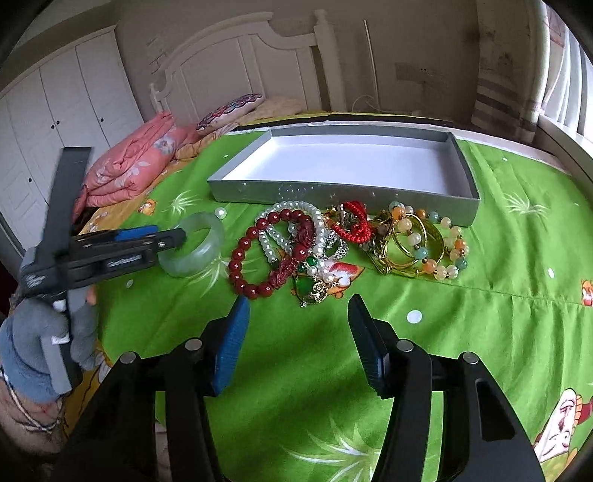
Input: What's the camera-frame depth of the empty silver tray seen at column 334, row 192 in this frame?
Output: around 20.1 cm
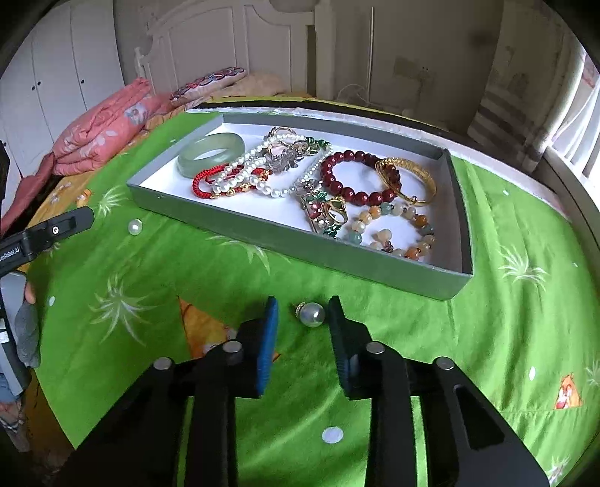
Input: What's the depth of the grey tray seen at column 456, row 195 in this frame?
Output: around 15.7 cm
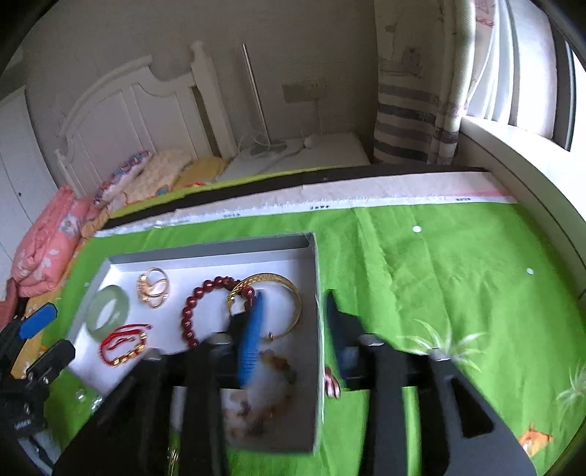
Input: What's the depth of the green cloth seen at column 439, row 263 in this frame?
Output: around 18.0 cm
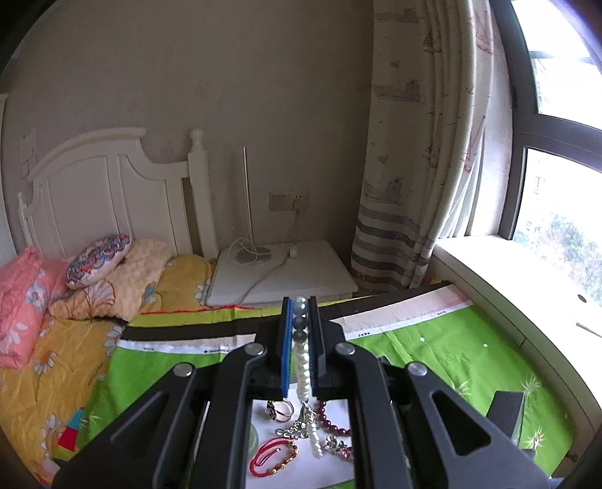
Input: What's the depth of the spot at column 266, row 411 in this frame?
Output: around 25.2 cm
